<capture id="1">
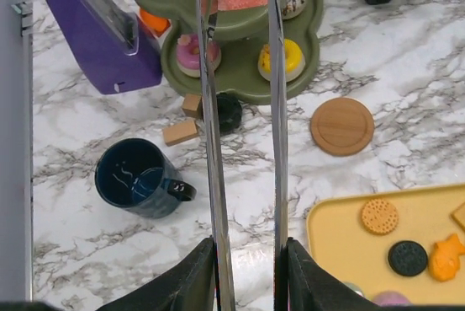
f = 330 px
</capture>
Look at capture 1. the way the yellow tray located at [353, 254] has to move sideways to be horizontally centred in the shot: left.
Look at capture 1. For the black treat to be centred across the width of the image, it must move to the left.
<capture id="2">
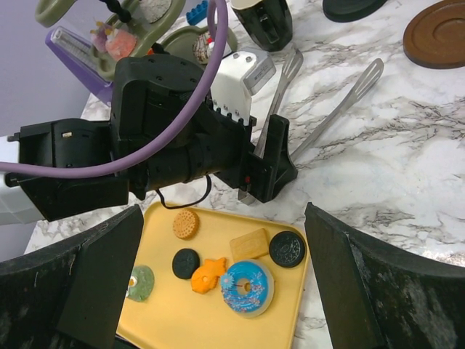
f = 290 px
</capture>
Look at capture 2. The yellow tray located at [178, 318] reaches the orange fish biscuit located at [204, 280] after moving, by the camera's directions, 4.0 cm right, 6.1 cm up and 1.3 cm back.
